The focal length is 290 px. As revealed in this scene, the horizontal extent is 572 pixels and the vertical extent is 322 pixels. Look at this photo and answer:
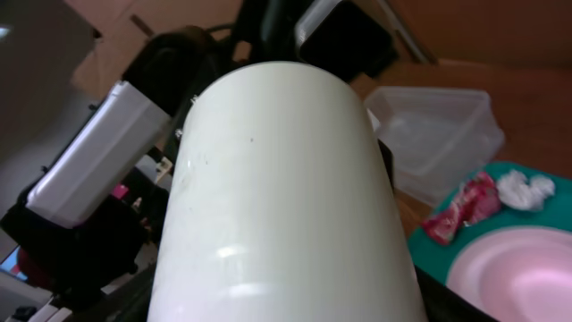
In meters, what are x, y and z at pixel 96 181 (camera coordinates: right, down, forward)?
(-0.184, 0.021, 0.283)

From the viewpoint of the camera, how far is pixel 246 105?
88 millimetres

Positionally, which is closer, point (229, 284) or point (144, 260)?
point (229, 284)

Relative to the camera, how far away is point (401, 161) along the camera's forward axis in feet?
2.166

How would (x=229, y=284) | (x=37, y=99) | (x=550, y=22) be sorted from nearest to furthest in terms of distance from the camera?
1. (x=229, y=284)
2. (x=550, y=22)
3. (x=37, y=99)

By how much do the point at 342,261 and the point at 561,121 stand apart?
1.972 feet

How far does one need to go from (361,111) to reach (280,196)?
5.0 centimetres

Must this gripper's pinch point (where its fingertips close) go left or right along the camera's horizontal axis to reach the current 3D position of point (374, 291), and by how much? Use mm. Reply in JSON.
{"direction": "right", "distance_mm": 20}

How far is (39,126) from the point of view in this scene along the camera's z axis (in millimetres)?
2670

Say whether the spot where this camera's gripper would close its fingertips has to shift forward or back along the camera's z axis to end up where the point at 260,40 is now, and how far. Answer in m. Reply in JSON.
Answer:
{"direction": "forward", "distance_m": 0.135}

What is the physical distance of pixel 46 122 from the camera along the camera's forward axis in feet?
8.789

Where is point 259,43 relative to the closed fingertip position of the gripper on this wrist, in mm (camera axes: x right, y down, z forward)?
(-19, -128, 136)

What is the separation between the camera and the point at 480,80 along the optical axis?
2.159 feet

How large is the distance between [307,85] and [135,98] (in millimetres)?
199

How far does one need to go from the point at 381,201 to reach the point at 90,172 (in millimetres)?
290

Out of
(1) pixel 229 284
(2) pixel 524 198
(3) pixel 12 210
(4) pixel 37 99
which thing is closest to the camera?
(1) pixel 229 284

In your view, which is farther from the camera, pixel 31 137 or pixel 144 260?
pixel 31 137

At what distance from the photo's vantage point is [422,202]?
54.7 cm

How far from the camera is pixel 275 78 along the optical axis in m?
0.094

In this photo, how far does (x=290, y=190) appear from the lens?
0.232 feet

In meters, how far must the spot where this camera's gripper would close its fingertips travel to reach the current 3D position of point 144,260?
0.335

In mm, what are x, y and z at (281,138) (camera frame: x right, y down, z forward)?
(-1, -6, 80)

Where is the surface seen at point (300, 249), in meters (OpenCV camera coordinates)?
(0.004, 0.020, 0.063)

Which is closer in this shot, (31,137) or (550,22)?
(550,22)

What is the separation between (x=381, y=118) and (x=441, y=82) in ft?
0.595

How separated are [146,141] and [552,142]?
0.581 metres

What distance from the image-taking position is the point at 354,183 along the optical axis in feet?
0.251
